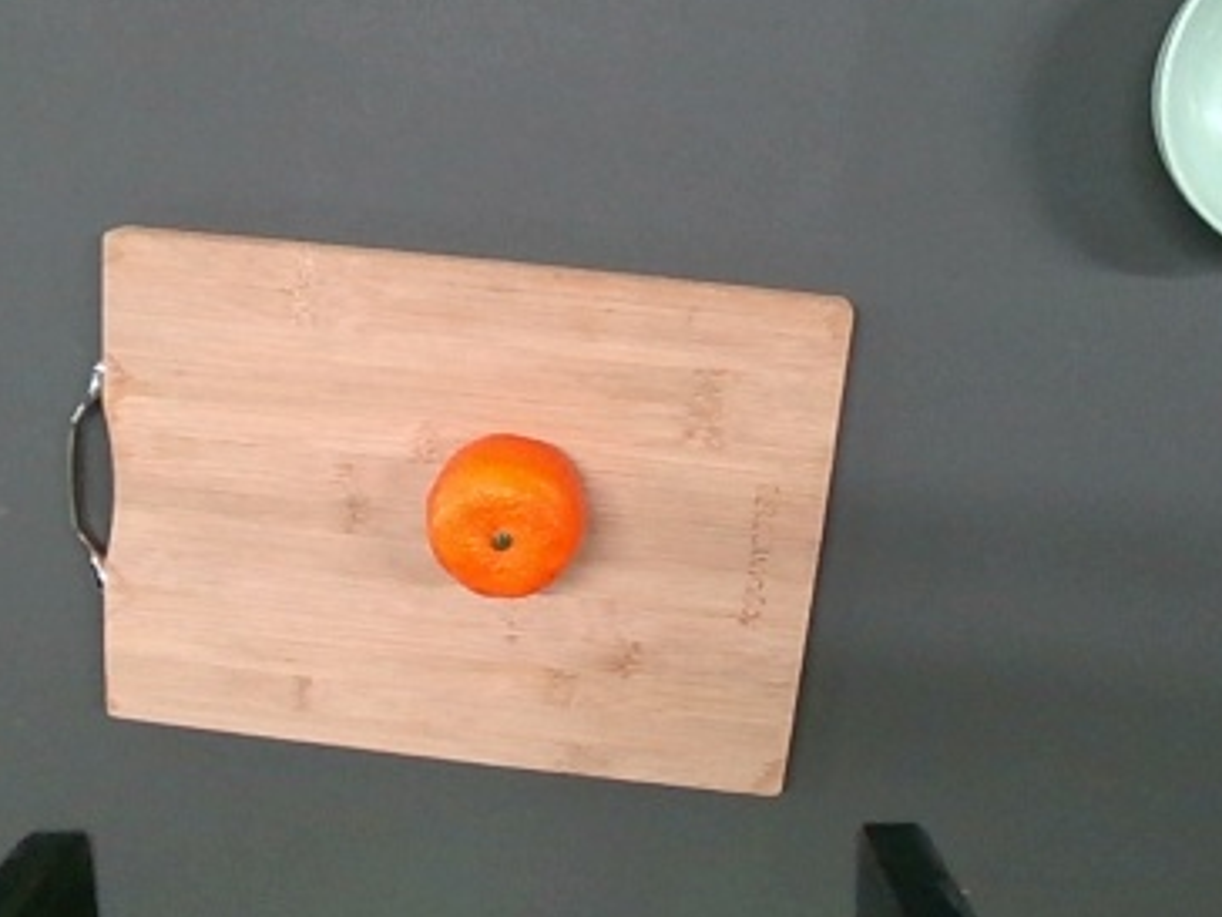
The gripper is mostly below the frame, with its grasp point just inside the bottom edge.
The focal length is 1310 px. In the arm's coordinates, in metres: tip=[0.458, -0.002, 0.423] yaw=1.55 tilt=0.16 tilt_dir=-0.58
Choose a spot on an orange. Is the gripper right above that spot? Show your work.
Orange: at (501, 518)
Where the gripper would land: (620, 349)
Error right in the picture ≈ -0.048 m
Error up in the picture ≈ -0.061 m
Picture right, in the arm's axes = (cos(yaw), sin(yaw)) = (cos(1.55), sin(1.55)) = (0.021, 1.000)
Picture up, in the arm's axes = (-sin(yaw), cos(yaw)) = (-1.000, 0.021)
Move = error right × picture right + error up × picture up = -0.048 × (0.021, 1.000) + (-0.061) × (-1.000, 0.021) = (0.060, -0.049) m
Target = tip + move = (0.458, -0.002) + (0.060, -0.049) = (0.518, -0.051) m
Length of the move = √(0.060² + (-0.049)²) = 0.077 m
Lined up (within 0.02 m)? 0.077 ≥ 0.02, so no
